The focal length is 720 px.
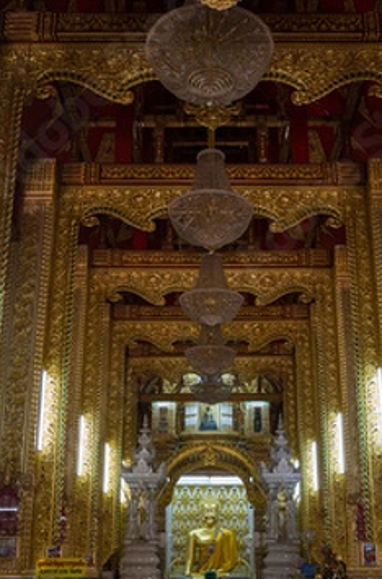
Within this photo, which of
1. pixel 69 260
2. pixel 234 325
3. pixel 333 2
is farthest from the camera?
pixel 234 325

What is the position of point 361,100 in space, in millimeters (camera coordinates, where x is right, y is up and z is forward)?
(2691, 2973, 11533)

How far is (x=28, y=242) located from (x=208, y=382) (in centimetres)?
827

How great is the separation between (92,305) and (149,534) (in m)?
6.83

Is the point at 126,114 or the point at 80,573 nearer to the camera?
the point at 80,573

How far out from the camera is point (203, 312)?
11.8 meters

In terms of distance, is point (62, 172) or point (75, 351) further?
point (75, 351)

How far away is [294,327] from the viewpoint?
19299 millimetres

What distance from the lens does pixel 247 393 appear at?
23463 millimetres

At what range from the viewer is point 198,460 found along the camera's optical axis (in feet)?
76.6

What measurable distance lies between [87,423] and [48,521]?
5.09 meters

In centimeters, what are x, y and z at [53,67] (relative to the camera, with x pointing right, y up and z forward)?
(-172, 276, 926)

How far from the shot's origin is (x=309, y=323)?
19294 mm

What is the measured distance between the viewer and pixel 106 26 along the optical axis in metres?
9.30

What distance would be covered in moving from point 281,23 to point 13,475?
683 cm

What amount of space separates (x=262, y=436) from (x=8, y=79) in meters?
18.2

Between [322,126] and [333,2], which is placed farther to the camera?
[322,126]

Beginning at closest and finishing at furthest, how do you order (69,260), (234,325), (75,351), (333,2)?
(333,2), (69,260), (75,351), (234,325)

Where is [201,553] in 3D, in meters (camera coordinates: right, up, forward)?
(0.35, -8.88, 23.79)

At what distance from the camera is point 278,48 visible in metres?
9.22

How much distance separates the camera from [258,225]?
16965 millimetres

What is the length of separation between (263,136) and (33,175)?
4359 mm

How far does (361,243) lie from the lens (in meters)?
12.2
